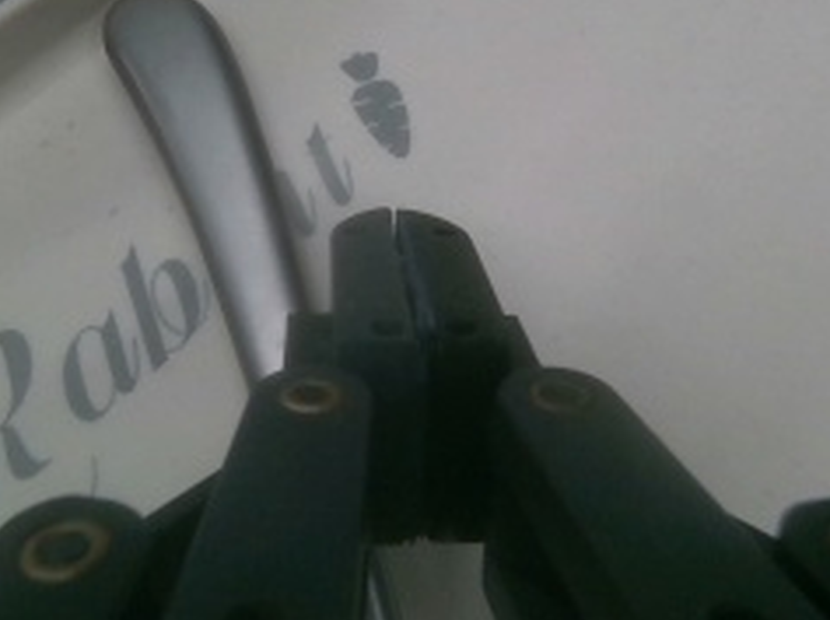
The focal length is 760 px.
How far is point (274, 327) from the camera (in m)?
0.097
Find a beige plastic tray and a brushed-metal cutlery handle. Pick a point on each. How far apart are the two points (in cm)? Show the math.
Beige plastic tray: at (702, 15), depth ~ 13.2 cm
Brushed-metal cutlery handle: at (173, 57), depth ~ 12.1 cm
Gap in the image plane ~ 9.1 cm
Depth gap = 13.2 - 12.1 = 1.1 cm
Total distance = sqrt(gap in the image plane**2 + depth gap**2) = sqrt(9.1**2 + 1.1**2) = 9.2 cm
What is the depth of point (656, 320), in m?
0.113
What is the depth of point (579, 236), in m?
0.117
